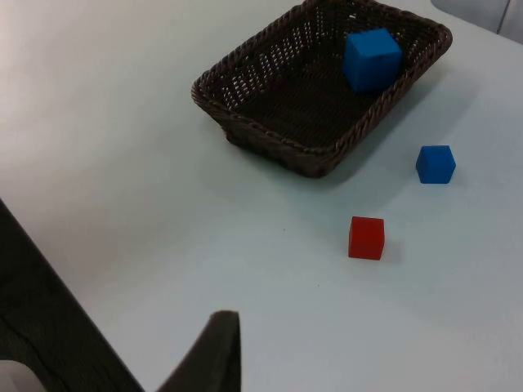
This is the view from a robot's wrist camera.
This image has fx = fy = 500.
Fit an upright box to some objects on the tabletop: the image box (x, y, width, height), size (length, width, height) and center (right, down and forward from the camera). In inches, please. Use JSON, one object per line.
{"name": "red cube", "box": [348, 216, 37, 44], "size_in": [1.2, 1.1, 1.1], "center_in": [3.8, 1.6, 18.3]}

